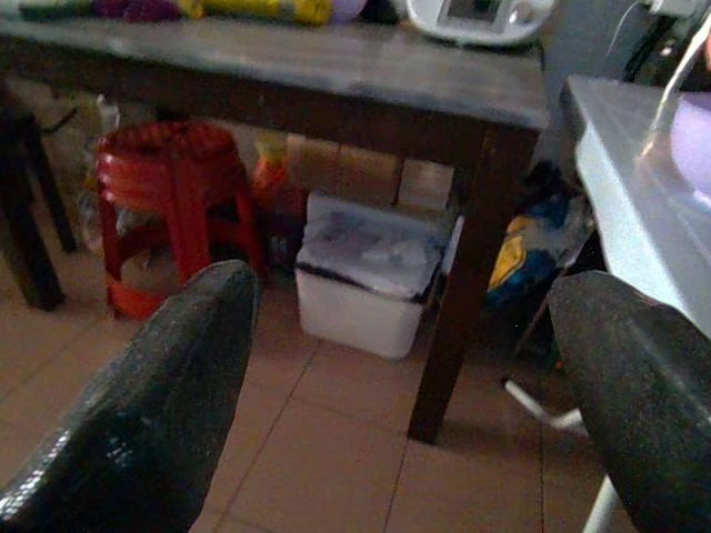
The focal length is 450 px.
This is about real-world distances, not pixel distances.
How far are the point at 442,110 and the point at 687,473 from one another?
53.8cm

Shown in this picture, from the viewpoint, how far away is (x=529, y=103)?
55.2 centimetres

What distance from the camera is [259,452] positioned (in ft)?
3.007

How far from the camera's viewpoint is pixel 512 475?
36.06 inches

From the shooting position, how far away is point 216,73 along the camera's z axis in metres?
0.631

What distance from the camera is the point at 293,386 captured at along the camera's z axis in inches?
41.21

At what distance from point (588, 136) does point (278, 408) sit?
802 millimetres

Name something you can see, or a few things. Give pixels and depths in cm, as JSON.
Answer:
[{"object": "bin", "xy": [367, 273], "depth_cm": 100.1}]

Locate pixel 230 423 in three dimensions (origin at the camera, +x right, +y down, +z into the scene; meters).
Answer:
(-0.023, 0.031, 0.084)

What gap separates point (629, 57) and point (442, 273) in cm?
64.8

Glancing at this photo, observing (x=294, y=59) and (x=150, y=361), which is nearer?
(x=150, y=361)

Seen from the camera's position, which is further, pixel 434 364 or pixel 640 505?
pixel 434 364

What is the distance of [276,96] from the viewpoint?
0.619 m

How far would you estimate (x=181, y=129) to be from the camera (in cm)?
105.6

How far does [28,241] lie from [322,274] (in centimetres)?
70.0

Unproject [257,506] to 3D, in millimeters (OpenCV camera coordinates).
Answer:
(-183, 461, 836)

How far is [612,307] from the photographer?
80mm
